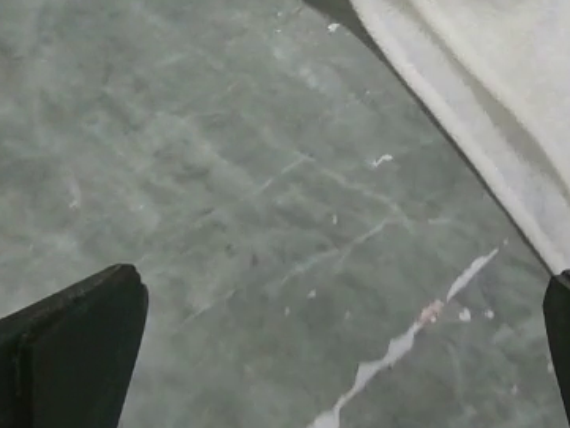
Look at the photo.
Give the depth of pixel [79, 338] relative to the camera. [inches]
5
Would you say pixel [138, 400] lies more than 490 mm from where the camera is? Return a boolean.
false
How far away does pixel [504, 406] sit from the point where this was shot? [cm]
22
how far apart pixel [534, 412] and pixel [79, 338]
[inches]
6
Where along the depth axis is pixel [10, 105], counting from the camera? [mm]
214
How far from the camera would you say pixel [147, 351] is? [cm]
21
